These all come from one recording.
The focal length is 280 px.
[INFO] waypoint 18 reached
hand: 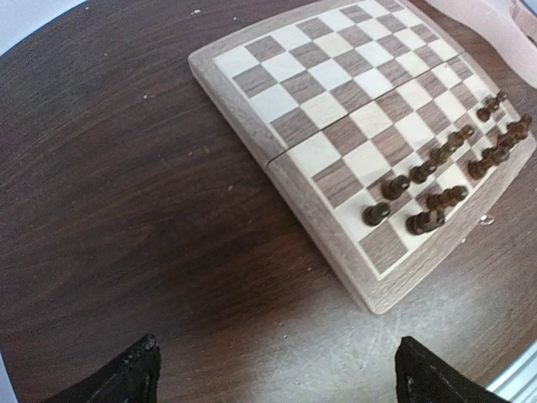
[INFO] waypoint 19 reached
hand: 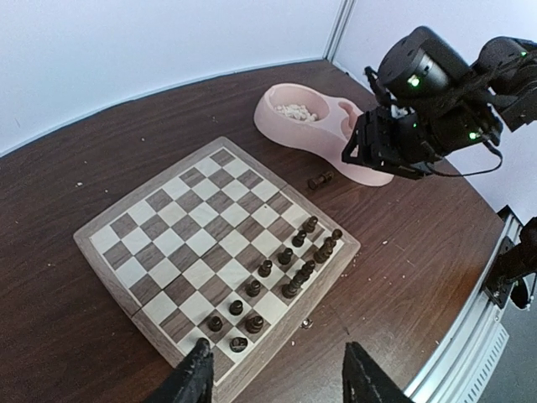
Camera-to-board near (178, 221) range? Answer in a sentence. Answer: Along the camera's viewing axis, the board near (178, 221) is 14.1 in out.
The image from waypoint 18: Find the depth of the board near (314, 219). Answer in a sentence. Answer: Relative to the camera, the board near (314, 219) sits at a depth of 8.0 in.
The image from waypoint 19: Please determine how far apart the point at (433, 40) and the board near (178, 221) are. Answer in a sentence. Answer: The real-world distance between the point at (433, 40) and the board near (178, 221) is approximately 13.7 in.
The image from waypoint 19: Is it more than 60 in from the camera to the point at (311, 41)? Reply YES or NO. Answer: NO
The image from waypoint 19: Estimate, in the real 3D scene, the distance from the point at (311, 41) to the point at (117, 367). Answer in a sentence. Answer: The vector from the point at (311, 41) to the point at (117, 367) has a length of 35.2 in.
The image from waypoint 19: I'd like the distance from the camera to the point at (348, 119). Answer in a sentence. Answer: Relative to the camera, the point at (348, 119) sits at a depth of 21.3 in.
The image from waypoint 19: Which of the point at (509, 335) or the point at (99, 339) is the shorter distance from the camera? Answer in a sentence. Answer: Looking at the point at (509, 335) and the point at (99, 339), the camera sits closer to the point at (99, 339).
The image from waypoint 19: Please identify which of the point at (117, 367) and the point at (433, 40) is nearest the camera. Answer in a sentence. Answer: Between the point at (117, 367) and the point at (433, 40), the one closer to the camera is the point at (433, 40).
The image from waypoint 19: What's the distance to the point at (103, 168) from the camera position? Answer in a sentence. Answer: The estimated depth of the point at (103, 168) from the camera is 16.0 in.
